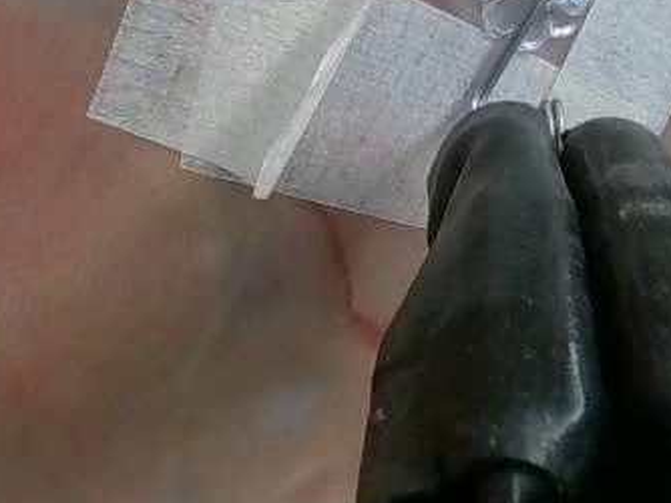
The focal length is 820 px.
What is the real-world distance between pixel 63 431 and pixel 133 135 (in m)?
0.05

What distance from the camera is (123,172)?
110 mm

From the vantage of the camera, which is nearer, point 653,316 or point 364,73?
point 653,316

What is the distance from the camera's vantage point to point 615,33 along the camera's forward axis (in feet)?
0.43

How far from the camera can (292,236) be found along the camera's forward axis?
12.6 cm

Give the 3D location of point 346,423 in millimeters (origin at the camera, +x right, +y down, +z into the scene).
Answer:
(2, 31, 154)

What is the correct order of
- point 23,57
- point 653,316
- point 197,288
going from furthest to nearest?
point 197,288
point 23,57
point 653,316

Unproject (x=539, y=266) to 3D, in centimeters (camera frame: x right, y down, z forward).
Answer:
(1.6, 0.1, 6.1)

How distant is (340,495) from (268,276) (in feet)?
0.19

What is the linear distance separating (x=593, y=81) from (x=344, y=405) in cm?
7.3

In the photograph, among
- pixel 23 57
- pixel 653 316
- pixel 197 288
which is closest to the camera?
pixel 653 316

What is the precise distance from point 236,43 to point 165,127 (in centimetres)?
1.4

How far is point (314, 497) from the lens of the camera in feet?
0.53

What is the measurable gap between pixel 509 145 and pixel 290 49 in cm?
3.7

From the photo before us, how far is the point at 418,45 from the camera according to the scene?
11.7 cm

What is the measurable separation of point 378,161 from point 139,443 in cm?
5.7

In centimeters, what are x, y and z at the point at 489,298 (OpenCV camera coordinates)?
(1.1, 0.3, 5.9)

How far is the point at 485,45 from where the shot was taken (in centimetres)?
12.2

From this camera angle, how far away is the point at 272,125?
0.11 m

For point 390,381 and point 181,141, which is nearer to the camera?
point 390,381

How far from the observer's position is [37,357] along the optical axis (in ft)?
0.39

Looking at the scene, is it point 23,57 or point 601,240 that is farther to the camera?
point 23,57

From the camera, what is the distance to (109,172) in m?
0.11
